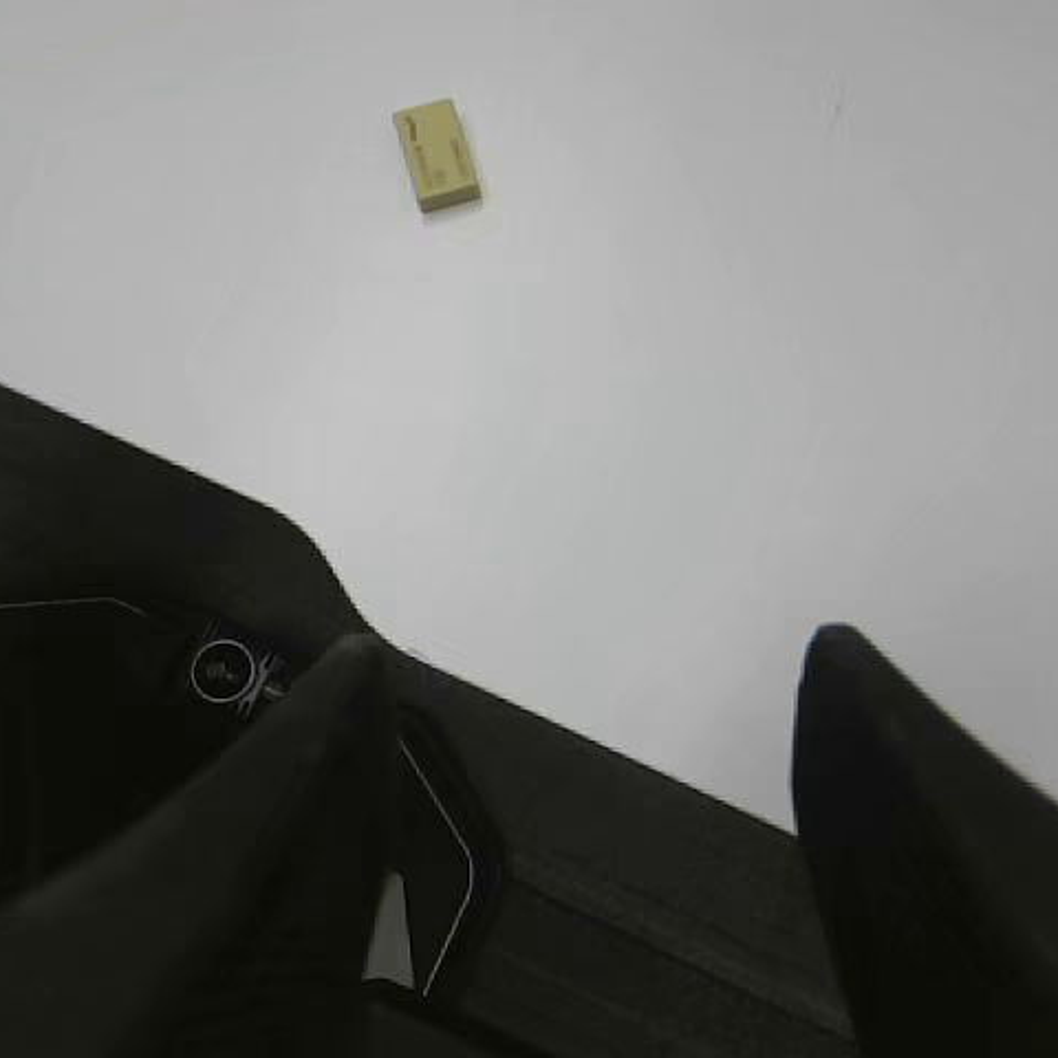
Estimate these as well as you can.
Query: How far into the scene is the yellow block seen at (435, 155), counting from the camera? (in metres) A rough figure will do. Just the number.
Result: 0.36
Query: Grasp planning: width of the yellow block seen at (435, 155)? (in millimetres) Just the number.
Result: 20
